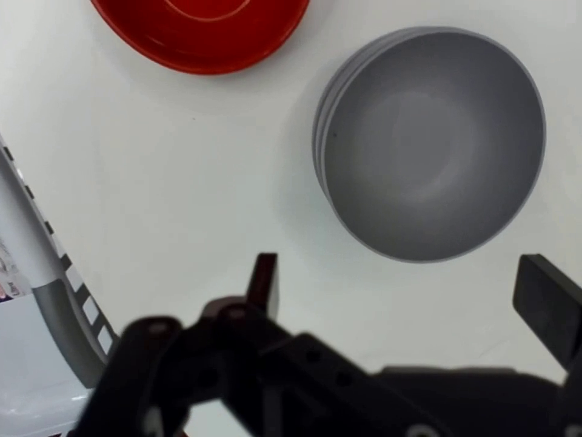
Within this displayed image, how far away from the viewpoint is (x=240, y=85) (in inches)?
15.33

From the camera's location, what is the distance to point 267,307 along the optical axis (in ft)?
0.422

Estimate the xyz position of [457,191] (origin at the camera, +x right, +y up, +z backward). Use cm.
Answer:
(15.1, 2.4, -39.5)

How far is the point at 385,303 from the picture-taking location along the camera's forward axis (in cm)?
49.5

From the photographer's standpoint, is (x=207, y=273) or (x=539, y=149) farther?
(x=207, y=273)

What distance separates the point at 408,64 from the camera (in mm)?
352

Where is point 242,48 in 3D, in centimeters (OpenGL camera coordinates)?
(-3.8, 13.3, -35.0)

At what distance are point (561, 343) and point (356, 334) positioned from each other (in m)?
0.391

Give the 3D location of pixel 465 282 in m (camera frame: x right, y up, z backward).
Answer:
(0.198, -0.073, -0.495)

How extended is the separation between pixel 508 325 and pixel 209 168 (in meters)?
0.398

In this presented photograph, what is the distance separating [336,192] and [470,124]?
0.448ft

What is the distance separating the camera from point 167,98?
0.389 m

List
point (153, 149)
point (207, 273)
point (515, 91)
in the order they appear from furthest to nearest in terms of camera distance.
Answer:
point (207, 273) → point (153, 149) → point (515, 91)

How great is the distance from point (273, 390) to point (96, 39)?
14.18 inches

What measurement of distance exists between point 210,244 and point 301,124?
5.86 inches

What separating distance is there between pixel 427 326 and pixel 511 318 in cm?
10.8

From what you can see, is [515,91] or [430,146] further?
[430,146]

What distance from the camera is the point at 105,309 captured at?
1.522 feet

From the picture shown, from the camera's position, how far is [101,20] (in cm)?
36.2

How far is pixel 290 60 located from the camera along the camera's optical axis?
1.263 feet

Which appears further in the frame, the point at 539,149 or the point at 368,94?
the point at 368,94

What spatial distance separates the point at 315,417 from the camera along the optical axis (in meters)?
0.083

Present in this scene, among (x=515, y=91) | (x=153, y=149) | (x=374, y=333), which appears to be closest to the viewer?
(x=515, y=91)
